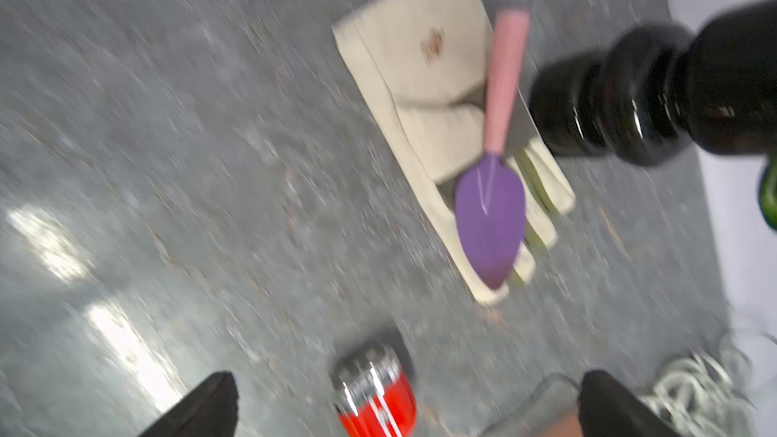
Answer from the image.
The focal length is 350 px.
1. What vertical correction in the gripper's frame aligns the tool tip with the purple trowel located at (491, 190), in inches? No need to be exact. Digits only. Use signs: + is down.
2
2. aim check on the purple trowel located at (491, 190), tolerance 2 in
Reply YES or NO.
NO
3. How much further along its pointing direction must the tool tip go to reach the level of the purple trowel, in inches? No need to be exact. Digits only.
8
